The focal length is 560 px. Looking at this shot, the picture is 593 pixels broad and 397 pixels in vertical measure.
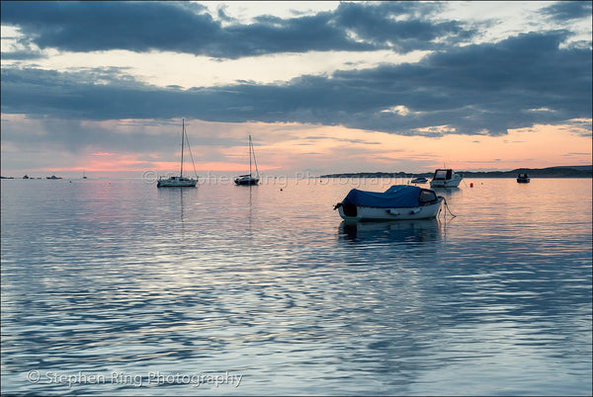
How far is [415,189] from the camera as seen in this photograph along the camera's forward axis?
52.4 m

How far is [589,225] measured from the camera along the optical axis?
4881 centimetres

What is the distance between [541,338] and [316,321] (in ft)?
19.5

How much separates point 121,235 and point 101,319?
26907 mm

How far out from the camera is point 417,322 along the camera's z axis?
16.0 metres

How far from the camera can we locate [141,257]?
1201 inches

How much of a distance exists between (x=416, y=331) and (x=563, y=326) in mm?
4285

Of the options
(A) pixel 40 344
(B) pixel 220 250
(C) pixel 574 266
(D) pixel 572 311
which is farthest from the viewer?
(B) pixel 220 250

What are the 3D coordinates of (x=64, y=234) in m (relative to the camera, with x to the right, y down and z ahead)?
(-17.97, 2.80, 43.44)

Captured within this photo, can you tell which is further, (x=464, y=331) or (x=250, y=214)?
(x=250, y=214)

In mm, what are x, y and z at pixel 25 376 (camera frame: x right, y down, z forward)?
(-5762, 3789, 11898)

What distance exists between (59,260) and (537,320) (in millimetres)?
23727

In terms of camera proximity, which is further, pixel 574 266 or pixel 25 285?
pixel 574 266

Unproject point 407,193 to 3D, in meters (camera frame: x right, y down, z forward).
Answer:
(10.27, -0.50, 51.72)

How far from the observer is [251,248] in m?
34.5

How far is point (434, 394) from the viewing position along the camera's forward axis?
10.5 m

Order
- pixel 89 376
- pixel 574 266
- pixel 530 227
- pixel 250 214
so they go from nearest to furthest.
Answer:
pixel 89 376, pixel 574 266, pixel 530 227, pixel 250 214

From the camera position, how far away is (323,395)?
1054 centimetres

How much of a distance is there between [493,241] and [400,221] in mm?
16204

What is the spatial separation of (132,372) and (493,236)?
34.2 m

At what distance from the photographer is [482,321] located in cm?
1606

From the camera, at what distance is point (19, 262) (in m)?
29.5

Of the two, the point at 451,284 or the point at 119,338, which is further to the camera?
the point at 451,284
